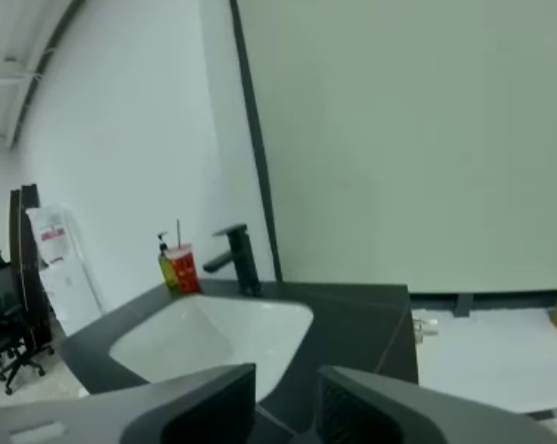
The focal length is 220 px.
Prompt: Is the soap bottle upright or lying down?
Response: The soap bottle is upright.

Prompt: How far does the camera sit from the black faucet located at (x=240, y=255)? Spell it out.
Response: Fifty-four centimetres.

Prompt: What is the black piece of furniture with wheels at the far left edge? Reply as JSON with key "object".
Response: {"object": "office chair"}

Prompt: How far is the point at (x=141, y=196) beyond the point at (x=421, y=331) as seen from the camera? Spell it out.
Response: Twenty-eight centimetres.

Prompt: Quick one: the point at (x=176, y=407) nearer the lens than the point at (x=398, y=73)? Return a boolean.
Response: True

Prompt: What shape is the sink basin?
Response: The sink basin is roughly rectangular with rounded corners.

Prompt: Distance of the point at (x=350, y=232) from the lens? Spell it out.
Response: Seventy-eight centimetres.

